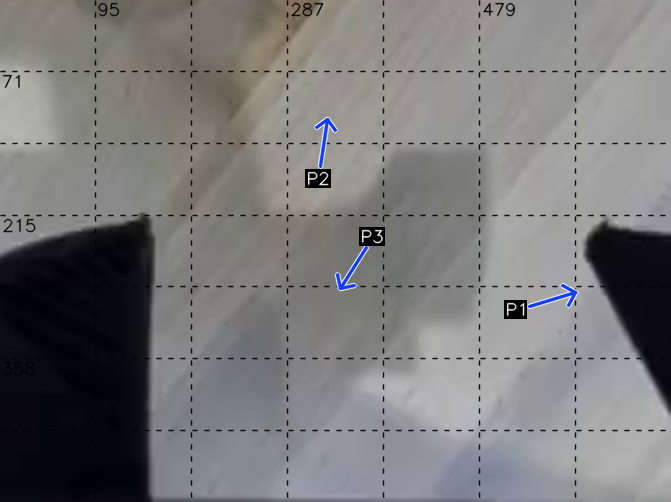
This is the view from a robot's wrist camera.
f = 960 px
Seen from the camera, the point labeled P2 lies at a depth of 12.5 inches.
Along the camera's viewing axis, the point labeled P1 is 14.0 inches out.
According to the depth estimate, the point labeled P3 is 13.0 inches from the camera.
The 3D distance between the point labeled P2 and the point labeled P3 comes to 2.2 inches.
